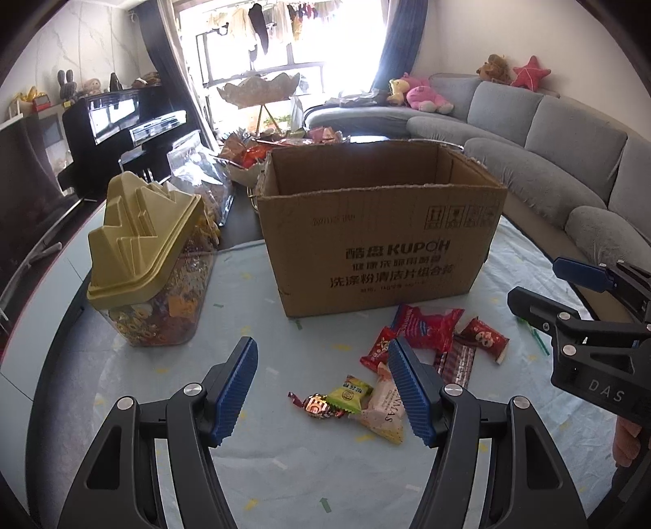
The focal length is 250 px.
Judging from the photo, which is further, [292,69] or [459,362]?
[292,69]

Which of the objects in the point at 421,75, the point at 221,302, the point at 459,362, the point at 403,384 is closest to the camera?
the point at 403,384

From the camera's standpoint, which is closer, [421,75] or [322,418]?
[322,418]

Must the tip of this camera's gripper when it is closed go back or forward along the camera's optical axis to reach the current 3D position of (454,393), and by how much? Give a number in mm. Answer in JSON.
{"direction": "back", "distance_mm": 62}

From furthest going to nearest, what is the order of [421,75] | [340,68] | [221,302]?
[340,68] → [421,75] → [221,302]

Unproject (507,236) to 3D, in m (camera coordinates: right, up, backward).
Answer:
(0.336, 0.074, -0.360)

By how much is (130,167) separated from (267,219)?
2.121 m

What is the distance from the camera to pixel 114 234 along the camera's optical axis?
7.38 inches

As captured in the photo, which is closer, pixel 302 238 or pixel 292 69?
pixel 302 238

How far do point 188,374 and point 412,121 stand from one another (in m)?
1.927

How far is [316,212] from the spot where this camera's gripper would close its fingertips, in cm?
10.1

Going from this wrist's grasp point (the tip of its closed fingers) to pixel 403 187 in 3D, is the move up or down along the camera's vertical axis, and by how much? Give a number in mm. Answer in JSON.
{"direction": "up", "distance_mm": 103}

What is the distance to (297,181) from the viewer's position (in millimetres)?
309

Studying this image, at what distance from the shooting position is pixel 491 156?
0.849 m

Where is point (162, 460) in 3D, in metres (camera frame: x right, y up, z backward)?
(-0.156, -0.179, -0.156)

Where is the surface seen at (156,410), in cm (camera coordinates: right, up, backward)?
(-5.6, -4.5, -6.2)

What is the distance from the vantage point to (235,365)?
8.9 cm

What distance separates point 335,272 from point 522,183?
0.987 m

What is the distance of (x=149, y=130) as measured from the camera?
1169 millimetres

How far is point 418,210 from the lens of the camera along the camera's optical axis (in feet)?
0.623

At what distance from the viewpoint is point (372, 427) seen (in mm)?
174

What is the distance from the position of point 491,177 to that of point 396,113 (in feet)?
5.915

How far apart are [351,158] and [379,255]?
0.149 metres

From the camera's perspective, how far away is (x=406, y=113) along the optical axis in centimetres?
155.8

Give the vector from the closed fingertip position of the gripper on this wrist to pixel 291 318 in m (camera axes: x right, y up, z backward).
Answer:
(-0.035, -0.013, -0.152)

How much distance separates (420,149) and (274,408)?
350 mm

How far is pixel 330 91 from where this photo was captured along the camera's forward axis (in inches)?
125.25
